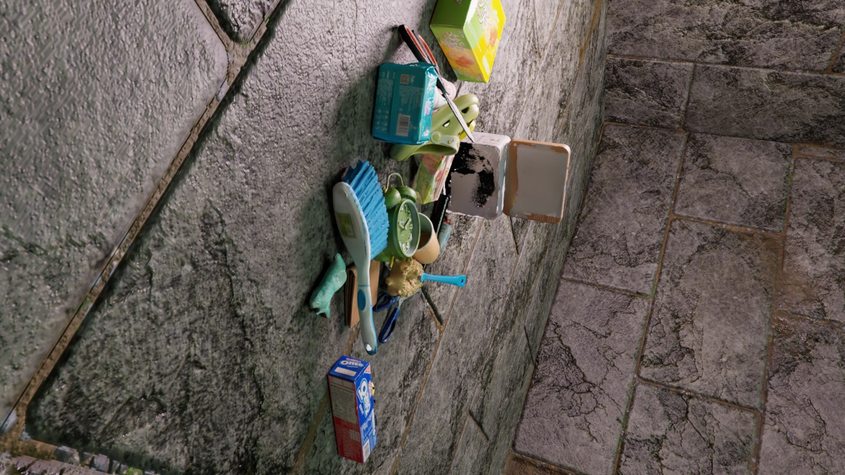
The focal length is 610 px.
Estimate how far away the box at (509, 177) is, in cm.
130.6
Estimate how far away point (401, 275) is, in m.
1.19
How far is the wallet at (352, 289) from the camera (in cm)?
104.9
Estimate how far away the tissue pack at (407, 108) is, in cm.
97.0
